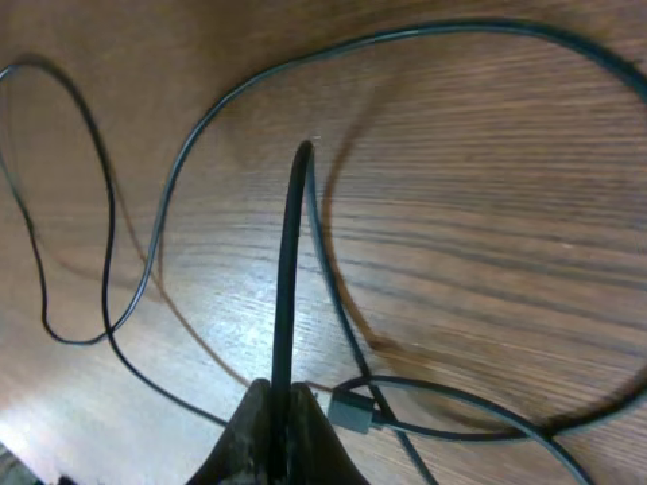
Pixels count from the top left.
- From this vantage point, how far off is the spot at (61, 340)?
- ~374 mm
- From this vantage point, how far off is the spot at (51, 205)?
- ~314 mm
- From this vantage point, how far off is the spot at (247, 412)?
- ~74 mm
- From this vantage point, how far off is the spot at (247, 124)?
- ~187 mm
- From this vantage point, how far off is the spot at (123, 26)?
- ~212 mm
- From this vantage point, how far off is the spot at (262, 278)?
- ~210 mm
